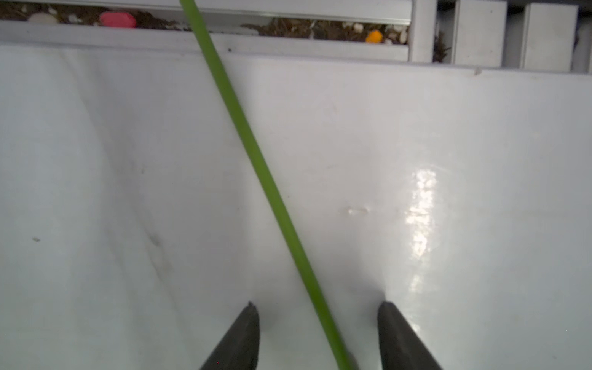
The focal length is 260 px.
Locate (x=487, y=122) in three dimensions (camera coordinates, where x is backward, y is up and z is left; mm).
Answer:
(-88, 22, -70)

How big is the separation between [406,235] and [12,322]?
0.525ft

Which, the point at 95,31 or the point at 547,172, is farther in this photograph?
the point at 95,31

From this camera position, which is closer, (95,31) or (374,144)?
(374,144)

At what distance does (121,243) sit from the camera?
107mm

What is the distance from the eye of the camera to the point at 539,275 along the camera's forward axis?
9.2 centimetres

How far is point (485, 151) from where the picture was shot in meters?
0.089

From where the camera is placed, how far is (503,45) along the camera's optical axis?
0.100 m

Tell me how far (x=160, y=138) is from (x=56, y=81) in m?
0.044

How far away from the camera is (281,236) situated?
100mm

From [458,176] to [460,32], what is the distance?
2.32 inches

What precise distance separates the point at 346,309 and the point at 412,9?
119mm

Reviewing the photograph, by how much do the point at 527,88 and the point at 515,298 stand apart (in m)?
0.074

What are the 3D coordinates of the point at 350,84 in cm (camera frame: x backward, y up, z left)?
(-9.1, 3.5, -2.0)

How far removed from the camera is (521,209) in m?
0.090

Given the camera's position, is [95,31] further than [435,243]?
Yes

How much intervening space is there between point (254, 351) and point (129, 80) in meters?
0.103

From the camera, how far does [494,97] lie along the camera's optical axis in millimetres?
86

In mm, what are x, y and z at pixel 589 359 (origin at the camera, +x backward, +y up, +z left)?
(-94, -64, -115)

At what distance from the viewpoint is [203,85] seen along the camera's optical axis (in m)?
0.097

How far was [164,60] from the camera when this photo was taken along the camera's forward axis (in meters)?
0.098
